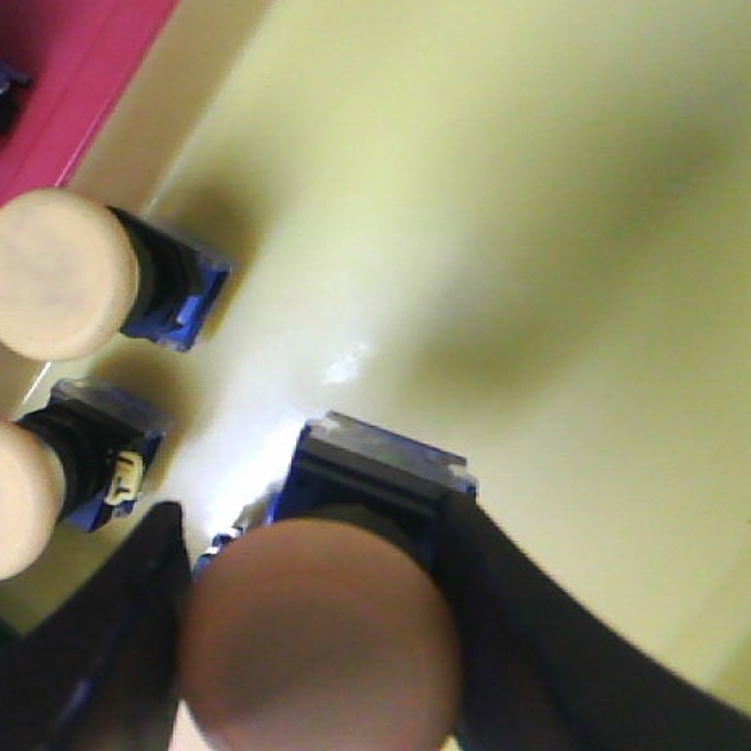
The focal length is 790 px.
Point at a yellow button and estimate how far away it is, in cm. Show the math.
Position in the image: (57, 274)
Edges: (16, 351), (91, 201)
Span in the image = sqrt((91 - 16)^2 + (351 - 201)^2) = 168 px
True span ≈ 3.8 cm
Distance = focal length * true span / span in the image = 790 * 3.8 / 168 = 17.9 cm
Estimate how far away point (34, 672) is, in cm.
7.2
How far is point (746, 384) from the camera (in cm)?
22.4
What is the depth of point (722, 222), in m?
0.223
